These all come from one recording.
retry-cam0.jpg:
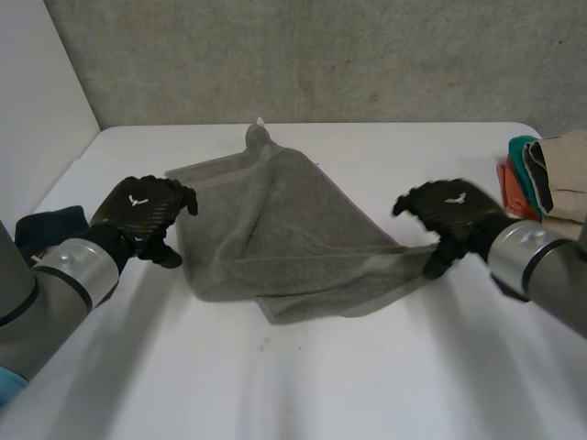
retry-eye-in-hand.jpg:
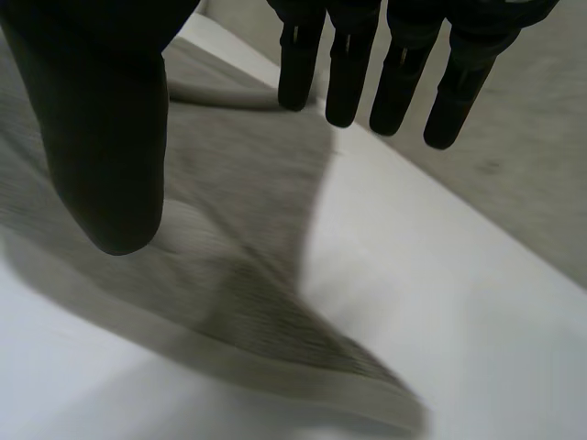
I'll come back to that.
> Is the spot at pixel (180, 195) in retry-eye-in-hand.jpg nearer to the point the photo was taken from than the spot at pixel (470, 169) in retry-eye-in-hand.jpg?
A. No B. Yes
B. Yes
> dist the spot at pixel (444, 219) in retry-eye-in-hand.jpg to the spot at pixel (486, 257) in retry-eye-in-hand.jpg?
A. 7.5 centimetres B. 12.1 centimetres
A. 7.5 centimetres
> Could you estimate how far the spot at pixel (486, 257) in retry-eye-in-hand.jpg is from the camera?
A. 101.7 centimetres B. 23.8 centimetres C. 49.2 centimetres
C. 49.2 centimetres
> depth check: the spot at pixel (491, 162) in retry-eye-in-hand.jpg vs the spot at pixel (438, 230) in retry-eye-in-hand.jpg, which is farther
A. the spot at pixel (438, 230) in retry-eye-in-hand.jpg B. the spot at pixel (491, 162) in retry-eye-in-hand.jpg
B. the spot at pixel (491, 162) in retry-eye-in-hand.jpg
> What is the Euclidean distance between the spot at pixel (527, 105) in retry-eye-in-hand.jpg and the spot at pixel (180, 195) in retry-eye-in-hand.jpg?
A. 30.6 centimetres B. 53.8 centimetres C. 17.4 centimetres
B. 53.8 centimetres
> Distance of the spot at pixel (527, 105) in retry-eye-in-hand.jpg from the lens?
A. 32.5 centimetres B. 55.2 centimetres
B. 55.2 centimetres
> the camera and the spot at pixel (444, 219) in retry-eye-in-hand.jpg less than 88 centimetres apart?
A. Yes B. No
A. Yes
